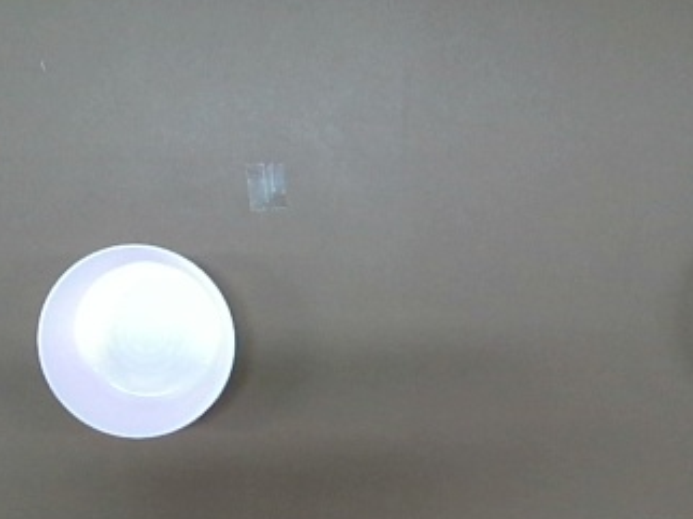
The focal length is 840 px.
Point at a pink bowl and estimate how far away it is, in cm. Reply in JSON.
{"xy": [136, 339], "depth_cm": 55.2}
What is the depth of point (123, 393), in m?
0.552
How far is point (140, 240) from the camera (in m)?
0.545
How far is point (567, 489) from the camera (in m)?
0.569
